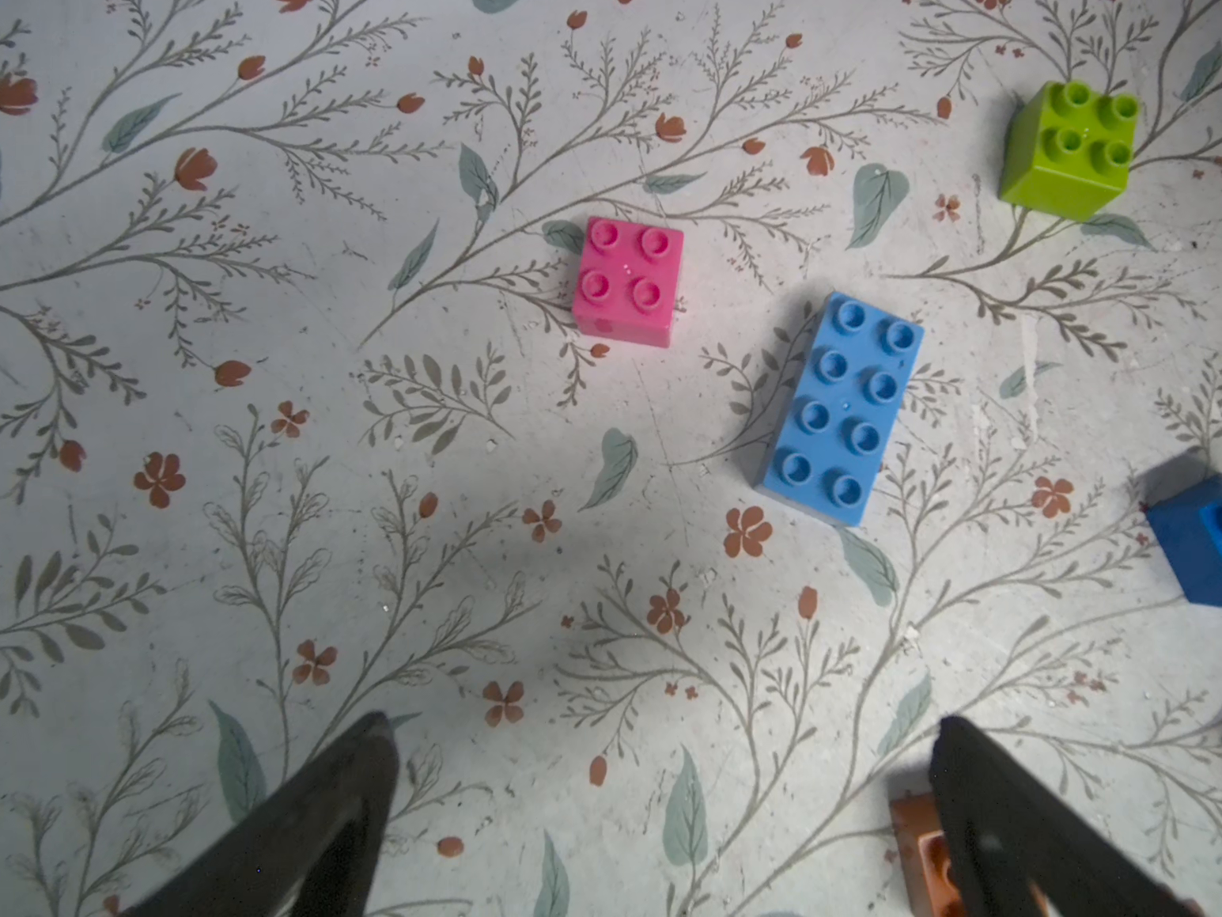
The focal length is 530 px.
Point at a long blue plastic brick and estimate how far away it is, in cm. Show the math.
Location: (841, 408)
Endpoints: (807, 509), (882, 310)
Apparent size = √((882 − 807)² + (509 − 310)²) = 213 px
True size ≈ 6.4 cm
Distance from the camera = focal length × true size / apparent size = 530 × 6.4 / 213 = 15.9 cm
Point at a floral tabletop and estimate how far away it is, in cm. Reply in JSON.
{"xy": [244, 380], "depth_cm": 18.3}
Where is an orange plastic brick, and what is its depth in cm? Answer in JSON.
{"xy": [920, 839], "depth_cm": 15.0}
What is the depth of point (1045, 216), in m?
0.194
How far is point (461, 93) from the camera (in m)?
0.199
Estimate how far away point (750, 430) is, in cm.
18.3
